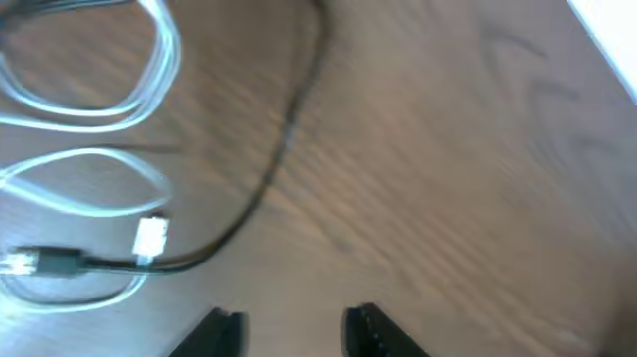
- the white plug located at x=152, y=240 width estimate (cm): 1.9
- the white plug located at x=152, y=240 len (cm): 2.8
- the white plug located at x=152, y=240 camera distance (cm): 24.4
